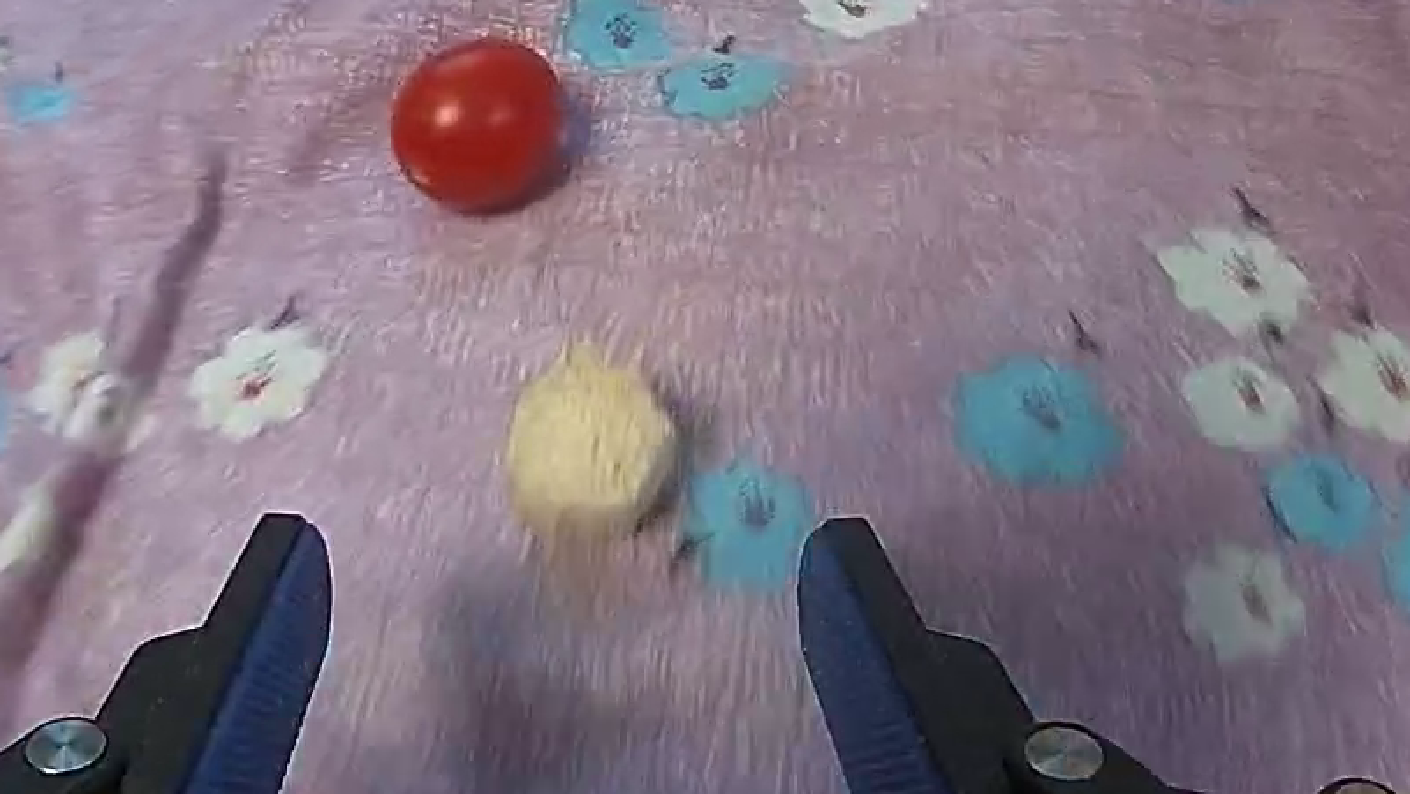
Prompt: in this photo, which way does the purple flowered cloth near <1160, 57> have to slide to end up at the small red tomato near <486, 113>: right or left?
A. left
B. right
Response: A. left

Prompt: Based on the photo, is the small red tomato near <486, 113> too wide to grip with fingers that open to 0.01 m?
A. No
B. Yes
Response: B. Yes

